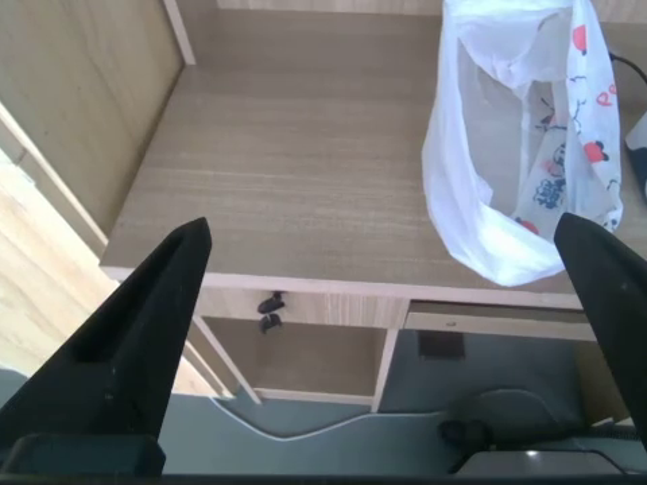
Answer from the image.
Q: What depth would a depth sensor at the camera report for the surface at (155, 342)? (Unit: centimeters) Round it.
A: 9 cm
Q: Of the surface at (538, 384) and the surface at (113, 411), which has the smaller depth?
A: the surface at (113, 411)
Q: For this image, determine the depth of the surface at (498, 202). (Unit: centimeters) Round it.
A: 48 cm
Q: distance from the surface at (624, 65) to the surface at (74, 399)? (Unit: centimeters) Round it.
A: 76 cm
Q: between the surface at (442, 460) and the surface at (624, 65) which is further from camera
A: the surface at (442, 460)
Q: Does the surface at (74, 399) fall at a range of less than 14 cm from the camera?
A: yes
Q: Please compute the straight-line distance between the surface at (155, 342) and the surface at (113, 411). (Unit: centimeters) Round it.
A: 2 cm
